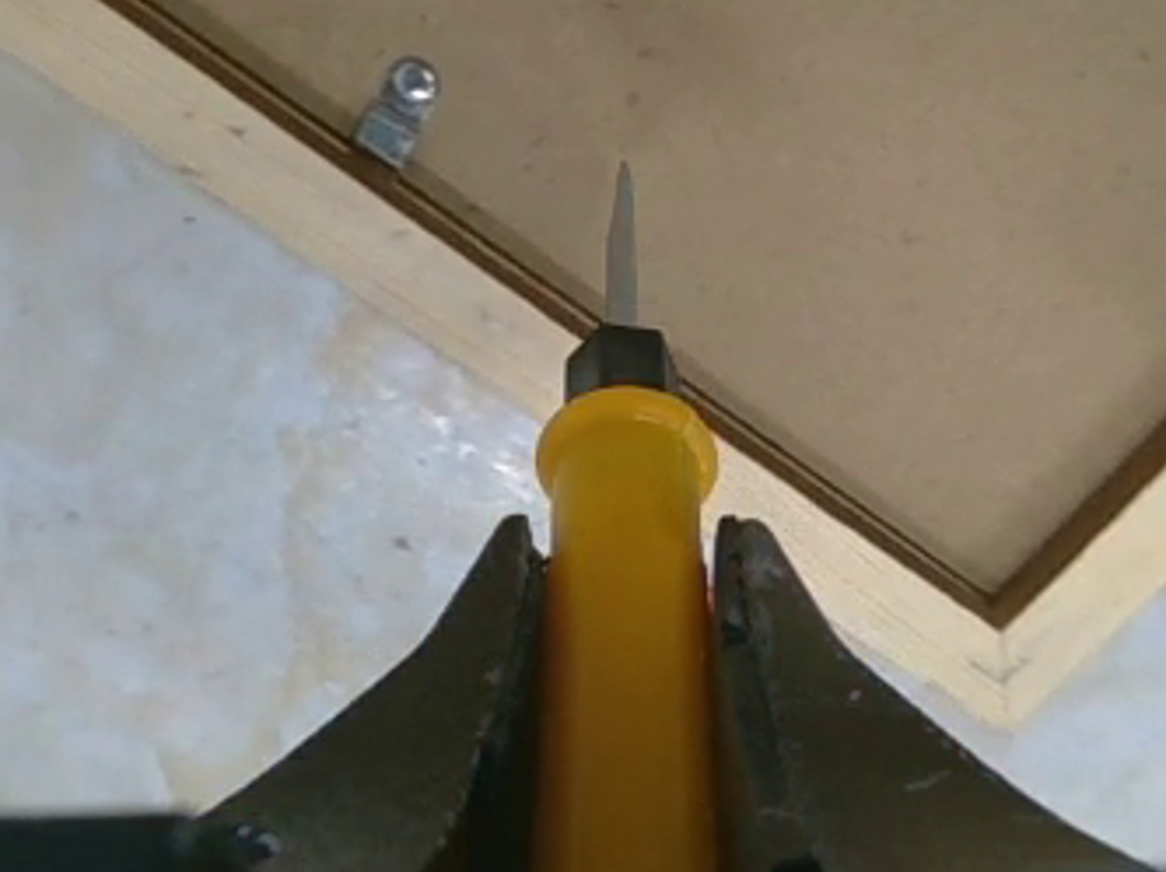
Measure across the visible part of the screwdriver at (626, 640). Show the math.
True span ~ 1.3 cm
Opposite edges: (544, 640), (705, 640)
Span in the image = 705 - 544 = 161 px
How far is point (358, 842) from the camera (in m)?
0.078
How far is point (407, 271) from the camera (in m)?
0.222
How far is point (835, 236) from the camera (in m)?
0.227
